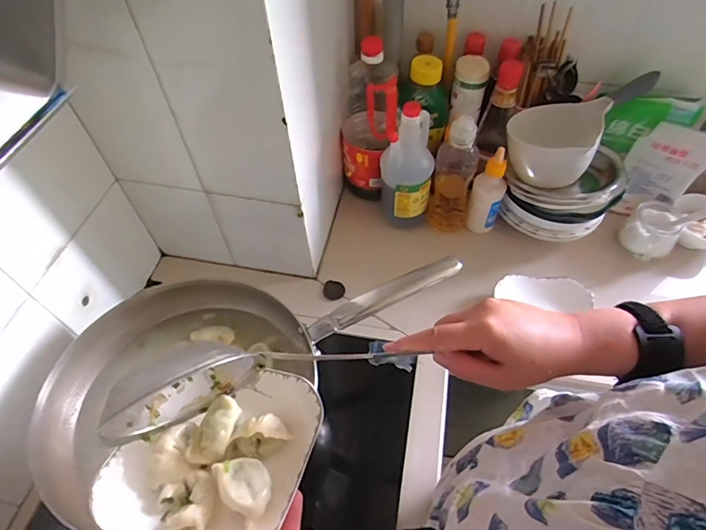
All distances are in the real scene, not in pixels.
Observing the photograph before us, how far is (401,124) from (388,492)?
655 millimetres

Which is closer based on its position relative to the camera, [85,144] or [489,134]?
[85,144]

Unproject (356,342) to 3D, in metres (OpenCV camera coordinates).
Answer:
(0.007, 0.125, 0.716)

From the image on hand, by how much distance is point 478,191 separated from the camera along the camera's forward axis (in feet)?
2.551

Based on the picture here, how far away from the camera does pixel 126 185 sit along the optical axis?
69.3 centimetres

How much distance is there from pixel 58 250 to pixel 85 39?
0.260 m

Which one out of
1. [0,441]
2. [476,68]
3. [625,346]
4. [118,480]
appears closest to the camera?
[625,346]

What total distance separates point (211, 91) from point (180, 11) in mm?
84

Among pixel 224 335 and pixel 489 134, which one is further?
pixel 489 134

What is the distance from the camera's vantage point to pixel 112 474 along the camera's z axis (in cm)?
39.5

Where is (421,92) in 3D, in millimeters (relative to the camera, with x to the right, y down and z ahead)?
(120, -301, 773)

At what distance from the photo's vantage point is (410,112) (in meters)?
0.670

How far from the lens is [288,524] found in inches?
14.91

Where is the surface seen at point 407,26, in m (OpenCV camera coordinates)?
(0.098, -0.417, 0.779)

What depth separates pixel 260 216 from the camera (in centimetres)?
67.7

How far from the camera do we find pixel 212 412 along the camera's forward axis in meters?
0.409

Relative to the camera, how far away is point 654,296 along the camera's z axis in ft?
4.063

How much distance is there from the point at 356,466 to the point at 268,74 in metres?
0.689

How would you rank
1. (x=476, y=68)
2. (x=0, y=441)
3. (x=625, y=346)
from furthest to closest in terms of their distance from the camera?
(x=476, y=68), (x=0, y=441), (x=625, y=346)

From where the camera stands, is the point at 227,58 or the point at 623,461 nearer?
the point at 623,461

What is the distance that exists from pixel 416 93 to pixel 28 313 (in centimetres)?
65.2

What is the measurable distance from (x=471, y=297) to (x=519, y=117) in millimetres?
325

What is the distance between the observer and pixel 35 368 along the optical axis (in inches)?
23.54
